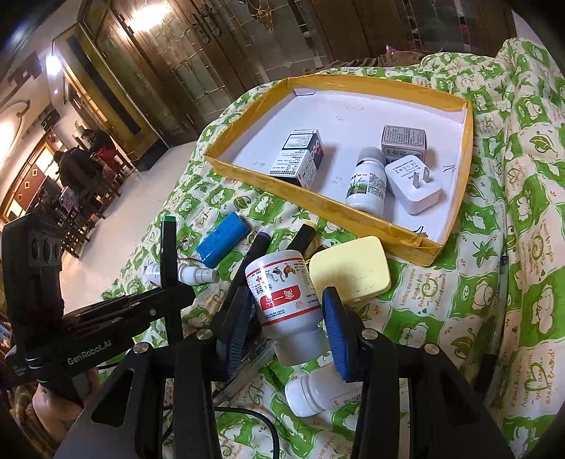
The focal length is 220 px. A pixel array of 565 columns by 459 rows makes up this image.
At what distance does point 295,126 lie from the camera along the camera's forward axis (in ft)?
0.97

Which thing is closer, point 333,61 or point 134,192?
point 333,61

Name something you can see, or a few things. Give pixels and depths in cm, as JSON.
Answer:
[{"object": "dark-and-white carton", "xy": [300, 157], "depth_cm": 20.8}, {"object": "green label", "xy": [367, 182], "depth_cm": 16.5}, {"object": "grey carton", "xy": [404, 139], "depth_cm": 17.1}, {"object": "red-banded label", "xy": [284, 300], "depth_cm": 10.3}, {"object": "white plug adapter", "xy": [411, 184], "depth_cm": 15.8}, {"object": "pale yellow case", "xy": [350, 270], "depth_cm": 15.4}]

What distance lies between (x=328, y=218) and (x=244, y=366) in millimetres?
148

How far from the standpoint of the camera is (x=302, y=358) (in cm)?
9.9

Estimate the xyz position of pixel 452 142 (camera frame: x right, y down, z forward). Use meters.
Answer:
(0.201, -0.115, 0.181)

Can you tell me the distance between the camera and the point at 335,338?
0.08 metres

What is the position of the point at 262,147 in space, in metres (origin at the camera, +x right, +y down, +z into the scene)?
(-0.031, -0.136, 0.299)

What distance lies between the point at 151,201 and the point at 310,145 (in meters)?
1.90

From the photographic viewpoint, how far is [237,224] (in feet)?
0.76

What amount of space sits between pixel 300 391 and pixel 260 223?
17.3cm

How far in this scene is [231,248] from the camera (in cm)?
23.5

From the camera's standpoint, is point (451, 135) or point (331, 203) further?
point (451, 135)

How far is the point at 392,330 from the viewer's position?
0.431 ft

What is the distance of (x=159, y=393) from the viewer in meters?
0.05

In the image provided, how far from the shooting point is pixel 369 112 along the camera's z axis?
0.830 feet

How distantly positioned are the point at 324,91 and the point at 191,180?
0.897ft

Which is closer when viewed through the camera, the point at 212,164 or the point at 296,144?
the point at 296,144
